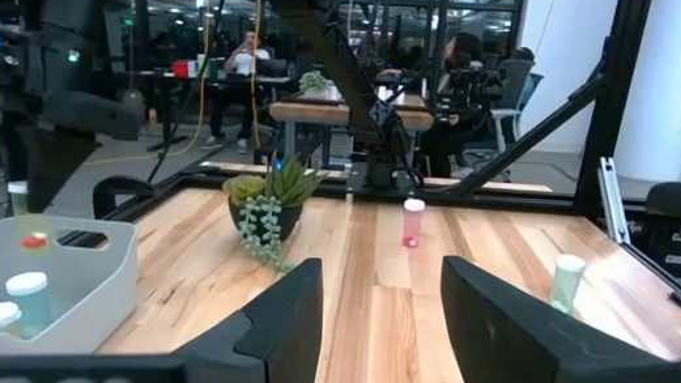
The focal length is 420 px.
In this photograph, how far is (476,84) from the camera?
2363mm

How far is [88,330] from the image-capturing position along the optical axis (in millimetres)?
335

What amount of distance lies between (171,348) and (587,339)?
36.8 centimetres

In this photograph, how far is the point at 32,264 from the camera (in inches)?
16.93

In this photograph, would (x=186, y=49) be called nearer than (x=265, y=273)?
No

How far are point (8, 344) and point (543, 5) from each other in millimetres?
4212

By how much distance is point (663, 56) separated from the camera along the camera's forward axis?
10.842 ft

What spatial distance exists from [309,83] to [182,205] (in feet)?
5.675

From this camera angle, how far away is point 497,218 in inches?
27.71

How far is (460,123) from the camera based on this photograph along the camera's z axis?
2519 mm

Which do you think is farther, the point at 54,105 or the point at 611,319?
the point at 611,319

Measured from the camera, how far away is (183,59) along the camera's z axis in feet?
13.088

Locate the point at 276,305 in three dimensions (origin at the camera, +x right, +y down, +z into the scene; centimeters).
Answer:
(-1.2, 2.1, 7.7)

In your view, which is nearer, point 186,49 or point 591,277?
point 591,277

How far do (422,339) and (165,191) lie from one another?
1.733 ft

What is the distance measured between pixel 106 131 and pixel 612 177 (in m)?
0.714

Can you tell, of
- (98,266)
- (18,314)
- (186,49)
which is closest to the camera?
(18,314)

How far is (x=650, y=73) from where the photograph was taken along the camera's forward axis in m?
3.348

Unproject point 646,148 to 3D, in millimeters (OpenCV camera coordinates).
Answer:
(2551, -359, 3461)

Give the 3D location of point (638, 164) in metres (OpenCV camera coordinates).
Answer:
(2.517, -0.231, 3.504)

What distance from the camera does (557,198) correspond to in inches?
30.28

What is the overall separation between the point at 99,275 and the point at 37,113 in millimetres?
172

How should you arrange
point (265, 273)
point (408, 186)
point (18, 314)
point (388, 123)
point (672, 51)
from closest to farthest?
point (18, 314) → point (265, 273) → point (388, 123) → point (408, 186) → point (672, 51)
